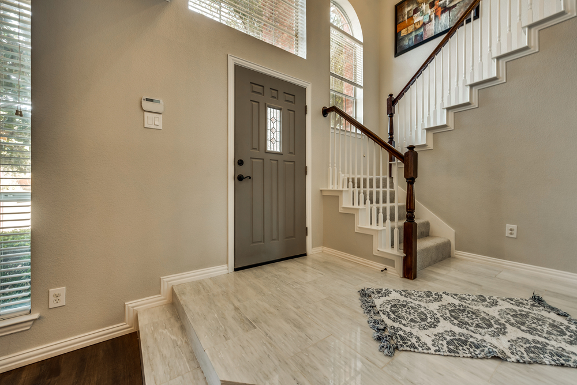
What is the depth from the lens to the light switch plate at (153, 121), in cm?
180.9
